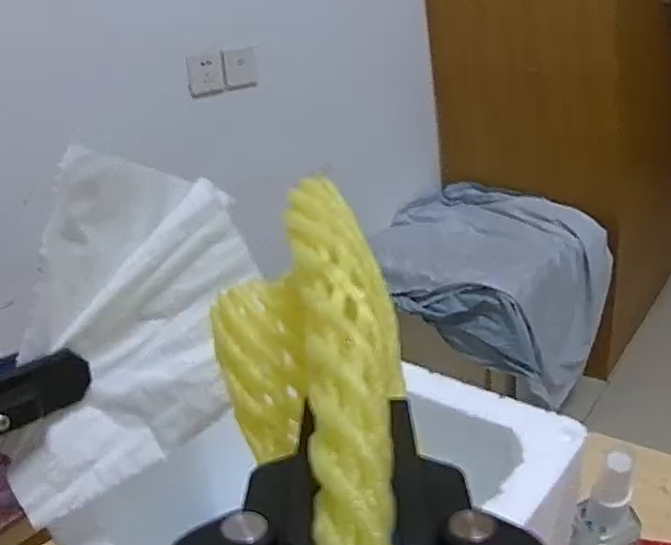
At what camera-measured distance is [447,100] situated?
5.532 feet

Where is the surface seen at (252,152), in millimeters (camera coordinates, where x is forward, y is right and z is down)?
(1262, -186, -266)

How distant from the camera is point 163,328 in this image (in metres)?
0.193

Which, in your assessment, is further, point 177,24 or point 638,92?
point 638,92

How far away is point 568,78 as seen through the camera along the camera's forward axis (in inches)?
54.50

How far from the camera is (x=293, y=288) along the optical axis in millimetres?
131

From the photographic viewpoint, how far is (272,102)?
4.172 feet

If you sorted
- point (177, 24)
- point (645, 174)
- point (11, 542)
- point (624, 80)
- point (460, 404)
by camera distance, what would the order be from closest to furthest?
point (460, 404) < point (11, 542) < point (177, 24) < point (624, 80) < point (645, 174)

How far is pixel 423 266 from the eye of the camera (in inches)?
54.85

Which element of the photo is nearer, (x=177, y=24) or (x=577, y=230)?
(x=177, y=24)

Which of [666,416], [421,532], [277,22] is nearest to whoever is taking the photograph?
[421,532]

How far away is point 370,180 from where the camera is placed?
5.127ft

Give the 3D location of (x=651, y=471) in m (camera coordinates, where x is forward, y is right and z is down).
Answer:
(0.373, 0.239, 0.152)

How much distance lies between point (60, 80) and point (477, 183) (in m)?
1.241

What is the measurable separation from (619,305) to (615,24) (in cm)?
83.3

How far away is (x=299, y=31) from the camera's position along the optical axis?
1.278m

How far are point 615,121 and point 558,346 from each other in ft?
1.981

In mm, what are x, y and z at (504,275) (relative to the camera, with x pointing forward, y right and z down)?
(1276, 385, 7)

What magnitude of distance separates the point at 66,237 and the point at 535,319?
1223 millimetres

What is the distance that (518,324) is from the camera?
1.215 metres

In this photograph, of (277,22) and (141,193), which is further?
(277,22)

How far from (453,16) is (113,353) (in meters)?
1.619

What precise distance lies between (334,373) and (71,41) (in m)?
1.034
